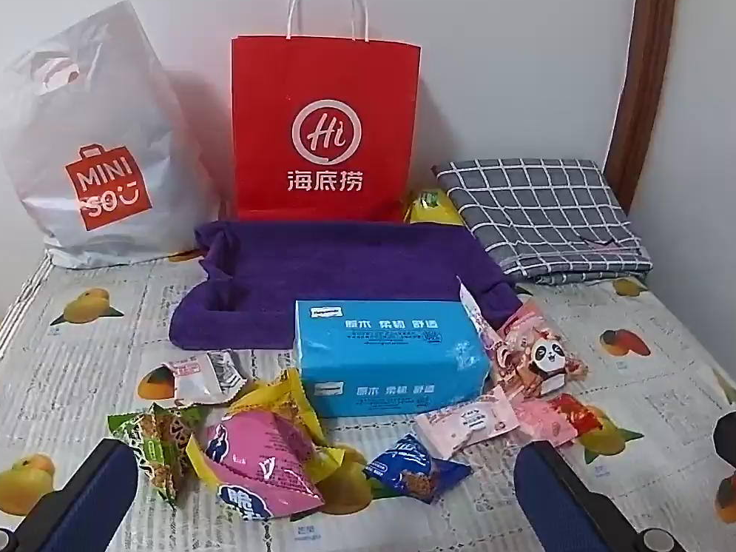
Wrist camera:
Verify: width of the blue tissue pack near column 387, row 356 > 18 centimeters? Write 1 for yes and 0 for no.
0
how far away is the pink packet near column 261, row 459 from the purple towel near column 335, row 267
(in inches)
roughly 13.1 inches
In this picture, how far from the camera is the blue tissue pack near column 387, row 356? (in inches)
roughly 13.6 inches
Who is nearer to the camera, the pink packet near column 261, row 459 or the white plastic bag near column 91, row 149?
the pink packet
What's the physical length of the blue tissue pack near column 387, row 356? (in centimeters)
roughly 15.6 centimeters
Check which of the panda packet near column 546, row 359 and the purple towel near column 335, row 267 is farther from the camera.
the purple towel
